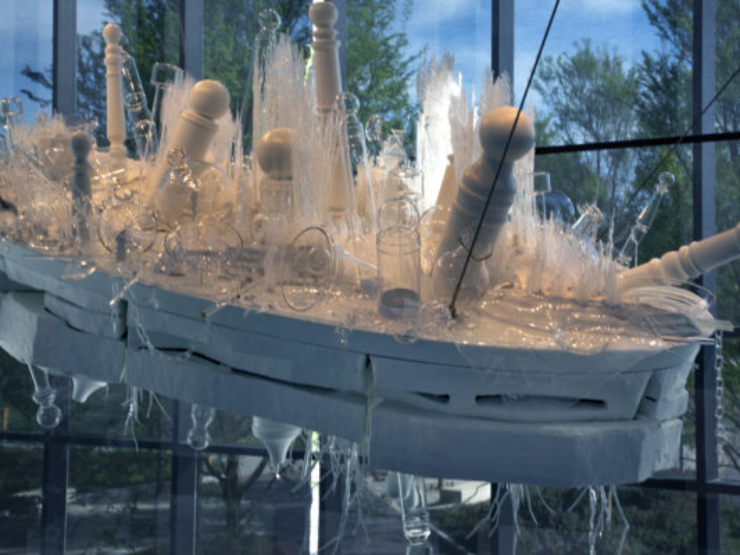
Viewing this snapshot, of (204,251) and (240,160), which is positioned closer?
(204,251)

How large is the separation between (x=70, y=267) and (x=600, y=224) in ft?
3.07

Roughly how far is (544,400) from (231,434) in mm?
982

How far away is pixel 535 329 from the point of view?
3.58 ft

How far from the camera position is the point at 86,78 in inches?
193

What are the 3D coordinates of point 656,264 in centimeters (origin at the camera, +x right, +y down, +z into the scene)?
(44, -2, 117)

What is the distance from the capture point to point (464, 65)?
15.0ft

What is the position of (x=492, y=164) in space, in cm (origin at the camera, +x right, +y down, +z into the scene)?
(15, -14, 94)

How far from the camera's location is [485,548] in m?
1.49

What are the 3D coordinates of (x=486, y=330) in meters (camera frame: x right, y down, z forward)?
(0.16, 0.07, 1.06)

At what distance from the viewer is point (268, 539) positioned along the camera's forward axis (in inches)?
58.5

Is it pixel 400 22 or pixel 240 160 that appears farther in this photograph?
pixel 400 22

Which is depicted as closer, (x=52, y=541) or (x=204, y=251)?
(x=204, y=251)

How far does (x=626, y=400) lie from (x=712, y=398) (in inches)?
89.0

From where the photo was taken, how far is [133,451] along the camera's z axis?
192 cm

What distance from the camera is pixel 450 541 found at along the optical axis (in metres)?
1.47

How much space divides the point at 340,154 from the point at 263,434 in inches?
21.1

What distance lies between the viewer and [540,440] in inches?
39.9

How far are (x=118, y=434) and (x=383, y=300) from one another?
1.18 metres

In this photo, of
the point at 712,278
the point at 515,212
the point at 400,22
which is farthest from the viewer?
the point at 400,22

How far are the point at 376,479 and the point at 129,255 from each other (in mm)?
635

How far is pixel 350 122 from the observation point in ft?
4.77

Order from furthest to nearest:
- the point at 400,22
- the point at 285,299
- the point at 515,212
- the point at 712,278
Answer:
the point at 400,22, the point at 712,278, the point at 515,212, the point at 285,299
